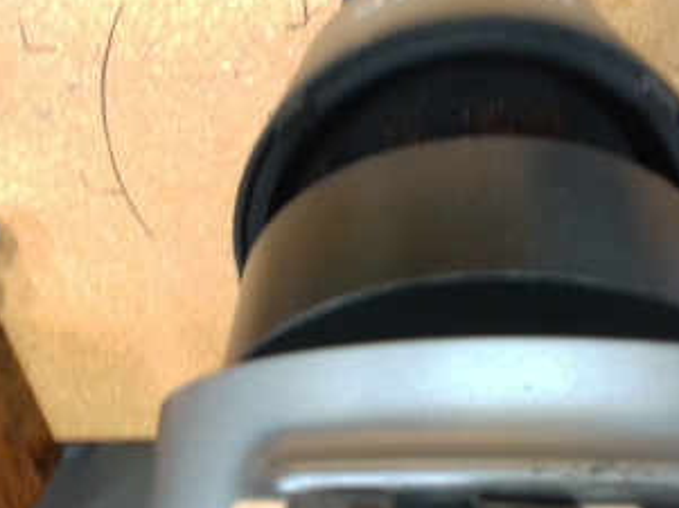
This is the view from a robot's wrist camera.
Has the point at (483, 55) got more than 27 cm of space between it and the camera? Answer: nope
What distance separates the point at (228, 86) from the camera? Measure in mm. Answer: approx. 441 mm
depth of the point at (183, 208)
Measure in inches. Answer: approx. 19.3 in
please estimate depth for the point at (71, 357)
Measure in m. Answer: approx. 0.570 m
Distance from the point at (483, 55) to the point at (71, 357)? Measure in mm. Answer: approx. 505 mm
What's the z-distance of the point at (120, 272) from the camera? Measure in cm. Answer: approx. 52.2 cm
